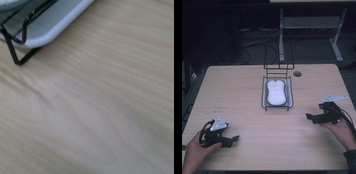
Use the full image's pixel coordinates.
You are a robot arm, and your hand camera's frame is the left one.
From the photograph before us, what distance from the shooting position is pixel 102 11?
24.2cm

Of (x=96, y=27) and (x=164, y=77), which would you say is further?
(x=96, y=27)

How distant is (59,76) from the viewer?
198mm

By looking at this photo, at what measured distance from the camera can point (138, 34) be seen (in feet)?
0.730

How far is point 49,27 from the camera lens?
0.193 metres

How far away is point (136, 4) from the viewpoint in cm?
24.7

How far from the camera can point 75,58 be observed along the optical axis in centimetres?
20.8

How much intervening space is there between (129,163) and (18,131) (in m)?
0.081

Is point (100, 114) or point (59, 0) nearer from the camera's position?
point (100, 114)

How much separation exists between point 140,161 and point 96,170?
0.096 feet

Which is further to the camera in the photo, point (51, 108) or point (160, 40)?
point (160, 40)

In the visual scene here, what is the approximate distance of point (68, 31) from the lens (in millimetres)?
227

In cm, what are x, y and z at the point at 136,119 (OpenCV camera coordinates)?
(3.5, 2.4, 17.5)

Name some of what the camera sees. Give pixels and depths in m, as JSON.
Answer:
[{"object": "grey tray", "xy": [72, 17], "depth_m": 0.203}]

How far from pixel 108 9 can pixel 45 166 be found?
0.164 m

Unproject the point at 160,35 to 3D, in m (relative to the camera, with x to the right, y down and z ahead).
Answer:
(0.064, -0.045, 0.221)

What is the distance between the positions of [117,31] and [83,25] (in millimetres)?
32

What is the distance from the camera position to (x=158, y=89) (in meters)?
0.189
